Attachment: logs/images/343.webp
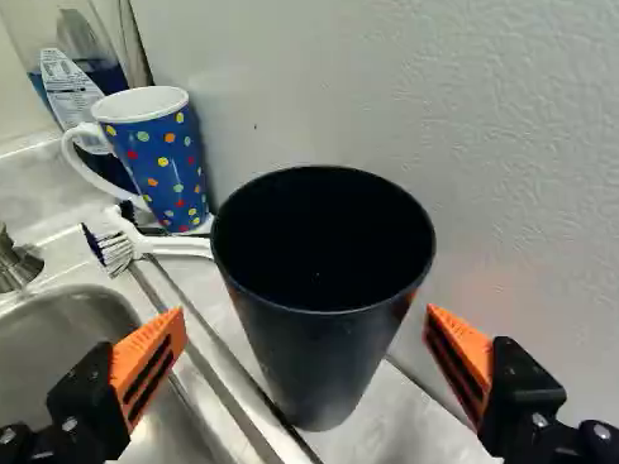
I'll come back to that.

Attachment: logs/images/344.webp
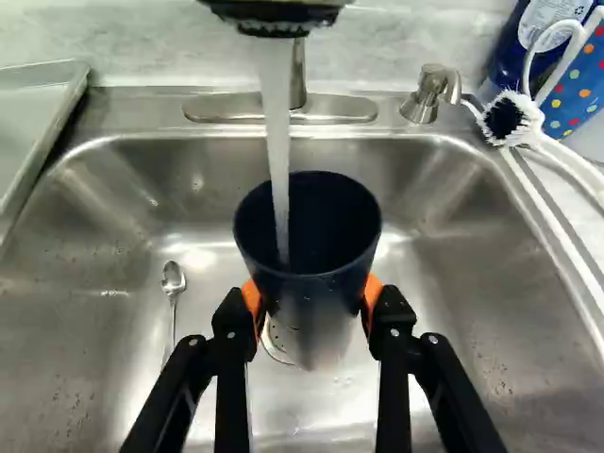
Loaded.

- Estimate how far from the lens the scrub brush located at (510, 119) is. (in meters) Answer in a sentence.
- The depth is 0.274 m.
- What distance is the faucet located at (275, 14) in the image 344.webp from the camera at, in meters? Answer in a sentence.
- I'd say 0.058 m.
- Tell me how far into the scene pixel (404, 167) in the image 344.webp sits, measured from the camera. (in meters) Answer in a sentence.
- Its depth is about 0.343 m.
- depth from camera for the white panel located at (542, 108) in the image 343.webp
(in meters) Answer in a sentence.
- The depth is 0.109 m.
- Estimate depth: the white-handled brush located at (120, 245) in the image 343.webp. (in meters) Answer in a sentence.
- The camera is 0.299 m from the white-handled brush located at (120, 245) in the image 343.webp.
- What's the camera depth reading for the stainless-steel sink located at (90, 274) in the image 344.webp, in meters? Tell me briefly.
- Maybe 0.272 m.
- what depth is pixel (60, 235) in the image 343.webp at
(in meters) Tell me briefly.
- 0.357 m from the camera.
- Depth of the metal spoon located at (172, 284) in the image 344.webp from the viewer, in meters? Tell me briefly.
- Approximately 0.370 m.
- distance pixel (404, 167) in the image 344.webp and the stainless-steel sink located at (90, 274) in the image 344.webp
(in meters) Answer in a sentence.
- They're about 0.448 m apart.
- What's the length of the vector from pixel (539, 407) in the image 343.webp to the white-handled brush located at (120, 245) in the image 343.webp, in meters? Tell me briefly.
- Around 0.337 m.
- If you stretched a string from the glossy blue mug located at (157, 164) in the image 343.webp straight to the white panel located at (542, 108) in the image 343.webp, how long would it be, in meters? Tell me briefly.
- Around 0.299 m, point to point.
